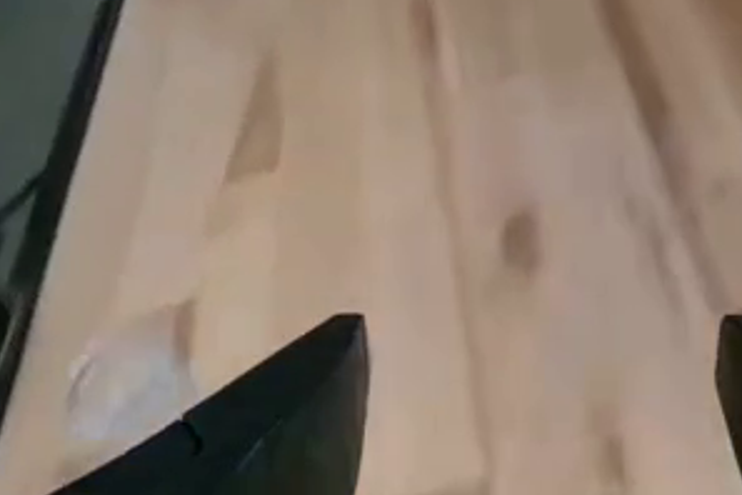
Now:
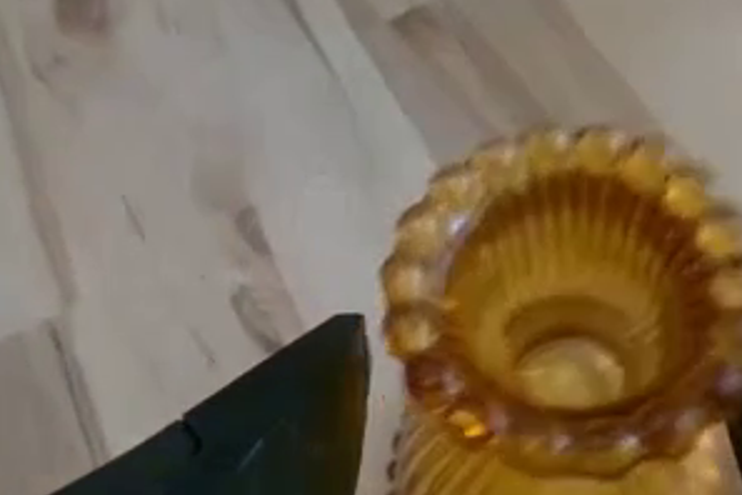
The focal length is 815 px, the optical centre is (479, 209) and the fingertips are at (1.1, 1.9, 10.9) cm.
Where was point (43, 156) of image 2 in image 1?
[484, 363]
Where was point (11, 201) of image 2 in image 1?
[462, 392]
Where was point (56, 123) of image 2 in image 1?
[494, 341]
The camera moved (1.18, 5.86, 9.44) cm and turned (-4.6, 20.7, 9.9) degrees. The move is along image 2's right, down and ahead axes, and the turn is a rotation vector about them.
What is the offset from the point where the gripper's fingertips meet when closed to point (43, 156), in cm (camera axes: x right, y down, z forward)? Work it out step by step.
In image 1: (484, 363)
Lens distortion: small
Without the rotation = (484, 363) rotated by (4.6, -20.7, -9.9) degrees = (203, 326)
Disparity in y = 326 - 156 = 170 px
Pixels from centre = 326 - 209 = 117 px
Depth = (focal length · move down - pixels from centre · move ahead) / disparity = (815 · 5.86 - 117 · 9.44) / 170 = (4775.9 - 1104.48) / 170 = 3671.42 / 170 = 21.6 cm
Right of the camera = (x - centre x) · depth / focal length = (43 - 479) · 21.6 / 815 = -11.6 cm
Down from the camera = (y - centre y) · depth / focal length = (156 - 209) · 21.6 / 815 = -1.4 cm
Offset = (right, down, depth) - fingertips = (-11.6, -1.4, 21.6) - (1.1, 1.9, 10.9) = (-12.7, -3.3, 10.7) cm
Between the fingers? no
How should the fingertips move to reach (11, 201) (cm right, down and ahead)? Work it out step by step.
In image 1: (462, 392)
Lens distortion: small
Without the rotation = (462, 392) rotated by (4.6, -20.7, -9.9) degrees = (185, 361)
Disparity in x = 185 - 11 = 174 px
Pixels from centre = 185 - 479 = -294 px
Depth = (focal length · move right - pixels from centre · move ahead) / disparity = (815 · 1.18 - (-294) · 9.44) / 174 = (961.7 - (-2775.36)) / 174 = 3737.06 / 174 = 21.5 cm
Right of the camera ≈ -12.5 cm
Down from the camera ≈ -0.2 cm
Offset = (right, down, depth) - fingertips = (-12.5, -0.2, 21.5) - (1.1, 1.9, 10.9) = (-13.6, -2.1, 10.6) cm
Between the fingers? no
